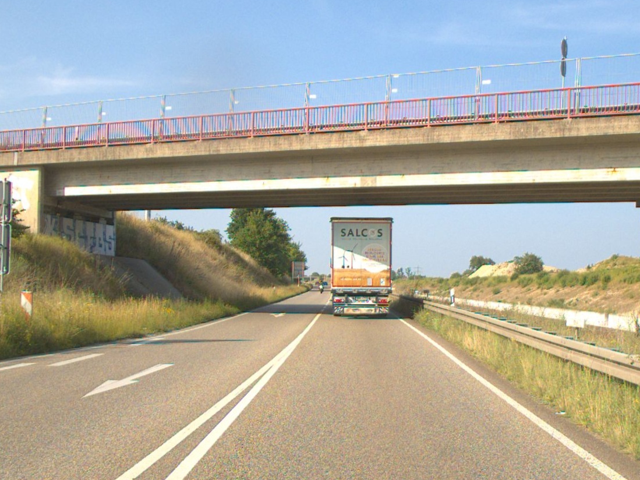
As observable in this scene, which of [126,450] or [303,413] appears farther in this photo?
[303,413]

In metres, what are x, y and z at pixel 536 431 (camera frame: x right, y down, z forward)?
(2.31, 1.95, 9.85)

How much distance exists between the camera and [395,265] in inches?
1515

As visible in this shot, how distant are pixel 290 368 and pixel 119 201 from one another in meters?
30.0

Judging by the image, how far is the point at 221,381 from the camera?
14.5 metres

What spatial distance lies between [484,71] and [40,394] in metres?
22.7

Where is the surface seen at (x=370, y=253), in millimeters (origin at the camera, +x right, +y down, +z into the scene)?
(2079, 517, 38562)

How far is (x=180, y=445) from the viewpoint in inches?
348

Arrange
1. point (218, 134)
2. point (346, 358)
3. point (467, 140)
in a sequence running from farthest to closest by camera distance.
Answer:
point (218, 134) → point (467, 140) → point (346, 358)

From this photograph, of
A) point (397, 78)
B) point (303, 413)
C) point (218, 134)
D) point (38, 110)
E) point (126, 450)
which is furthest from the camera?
point (38, 110)

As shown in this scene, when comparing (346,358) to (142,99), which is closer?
(346,358)

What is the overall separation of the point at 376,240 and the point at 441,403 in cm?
2653

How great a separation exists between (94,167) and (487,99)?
1899 centimetres

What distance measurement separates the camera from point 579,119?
1180 inches

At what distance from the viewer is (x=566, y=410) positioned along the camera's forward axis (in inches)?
449

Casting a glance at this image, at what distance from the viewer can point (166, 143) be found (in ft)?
128

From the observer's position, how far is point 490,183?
32780 millimetres

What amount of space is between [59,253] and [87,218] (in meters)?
16.9

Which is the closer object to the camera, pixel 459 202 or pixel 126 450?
pixel 126 450

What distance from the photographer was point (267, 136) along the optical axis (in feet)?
119

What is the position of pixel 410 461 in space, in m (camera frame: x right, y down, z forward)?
(0.79, 1.84, 8.15)

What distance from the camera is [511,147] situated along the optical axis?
3222 cm

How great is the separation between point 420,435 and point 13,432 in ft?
13.5
